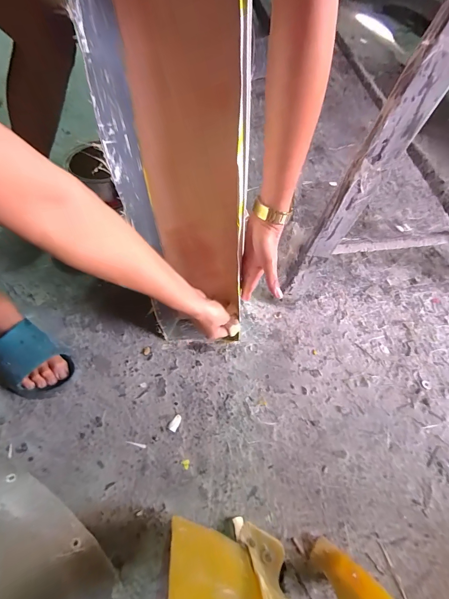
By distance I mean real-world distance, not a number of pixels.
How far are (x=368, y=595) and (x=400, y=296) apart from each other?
0.64 metres

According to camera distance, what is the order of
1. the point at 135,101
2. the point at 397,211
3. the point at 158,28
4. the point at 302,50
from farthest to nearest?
the point at 397,211, the point at 135,101, the point at 158,28, the point at 302,50

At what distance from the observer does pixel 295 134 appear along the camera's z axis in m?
0.34

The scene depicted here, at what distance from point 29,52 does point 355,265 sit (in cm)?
84.9

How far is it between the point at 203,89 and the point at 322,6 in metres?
0.14

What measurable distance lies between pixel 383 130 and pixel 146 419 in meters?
0.59

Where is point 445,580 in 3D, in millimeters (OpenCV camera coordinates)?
(338, 431, 434)

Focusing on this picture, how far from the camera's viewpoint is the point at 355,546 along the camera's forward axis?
451 millimetres

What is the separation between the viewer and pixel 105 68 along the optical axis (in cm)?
32.6

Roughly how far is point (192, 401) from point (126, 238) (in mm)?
360

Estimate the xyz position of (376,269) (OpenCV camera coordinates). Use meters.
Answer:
(0.418, -0.078, 0.822)

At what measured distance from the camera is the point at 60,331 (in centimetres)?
62.9

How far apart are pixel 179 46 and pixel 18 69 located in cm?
44.2

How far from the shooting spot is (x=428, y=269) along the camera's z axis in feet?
2.76

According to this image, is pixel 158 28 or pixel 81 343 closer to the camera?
pixel 158 28

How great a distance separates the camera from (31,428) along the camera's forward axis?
515 millimetres

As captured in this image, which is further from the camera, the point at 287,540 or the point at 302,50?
the point at 287,540

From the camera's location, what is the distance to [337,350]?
26.24 inches

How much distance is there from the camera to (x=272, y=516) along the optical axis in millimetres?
466

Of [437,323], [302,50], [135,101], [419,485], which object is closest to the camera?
[302,50]

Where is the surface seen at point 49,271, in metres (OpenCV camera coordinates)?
(-0.436, -0.066, 0.727)

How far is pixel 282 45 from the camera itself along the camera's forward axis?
289mm

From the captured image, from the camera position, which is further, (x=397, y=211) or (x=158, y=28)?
(x=397, y=211)
